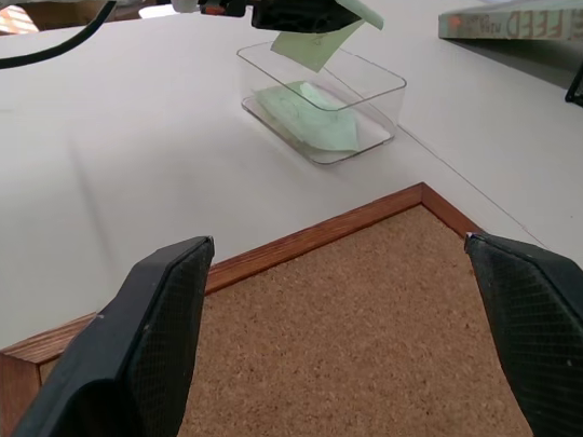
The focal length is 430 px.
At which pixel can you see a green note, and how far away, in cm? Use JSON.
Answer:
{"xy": [320, 43], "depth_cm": 34.4}

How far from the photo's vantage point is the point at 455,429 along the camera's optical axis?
19.2cm

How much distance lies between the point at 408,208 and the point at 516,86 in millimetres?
318

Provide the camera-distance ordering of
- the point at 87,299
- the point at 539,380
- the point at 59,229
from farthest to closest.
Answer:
1. the point at 59,229
2. the point at 87,299
3. the point at 539,380

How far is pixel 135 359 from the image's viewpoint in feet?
0.196

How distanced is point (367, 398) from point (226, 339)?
78 mm

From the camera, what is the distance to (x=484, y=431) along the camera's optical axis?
0.631 feet

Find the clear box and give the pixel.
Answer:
(325, 103)

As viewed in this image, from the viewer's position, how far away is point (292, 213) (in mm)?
316

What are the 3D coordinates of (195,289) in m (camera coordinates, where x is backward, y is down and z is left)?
(-0.090, 0.015, 0.020)

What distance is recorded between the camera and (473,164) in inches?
15.11

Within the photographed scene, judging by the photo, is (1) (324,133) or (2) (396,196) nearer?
(2) (396,196)

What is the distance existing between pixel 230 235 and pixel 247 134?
0.134 m

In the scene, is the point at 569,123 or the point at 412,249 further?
the point at 569,123

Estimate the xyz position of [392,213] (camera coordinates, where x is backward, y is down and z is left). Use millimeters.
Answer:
(-300, -4, -72)

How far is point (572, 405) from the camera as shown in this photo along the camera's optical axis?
0.063m

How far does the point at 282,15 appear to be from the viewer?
0.290 metres

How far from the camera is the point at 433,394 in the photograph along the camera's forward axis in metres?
0.204

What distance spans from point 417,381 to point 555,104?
423mm
